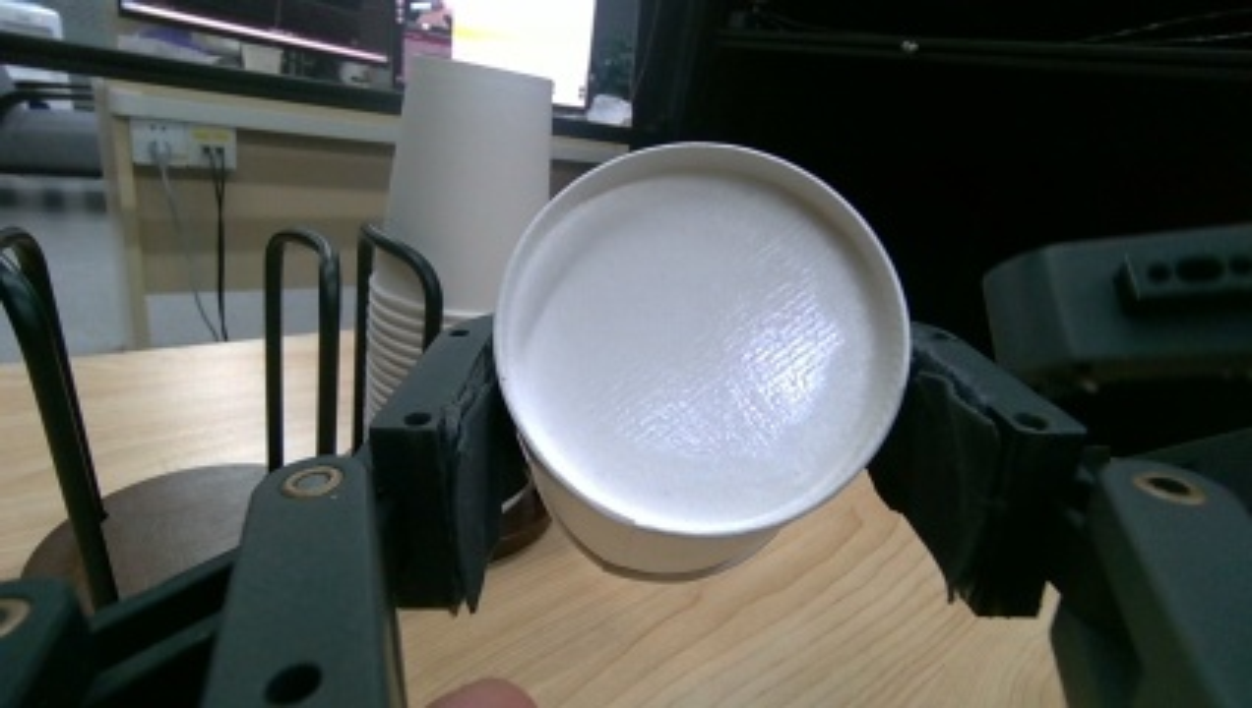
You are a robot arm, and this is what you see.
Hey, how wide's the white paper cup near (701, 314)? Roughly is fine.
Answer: About 6 cm, judging by the image.
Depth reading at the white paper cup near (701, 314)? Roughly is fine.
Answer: The depth is 10 cm.
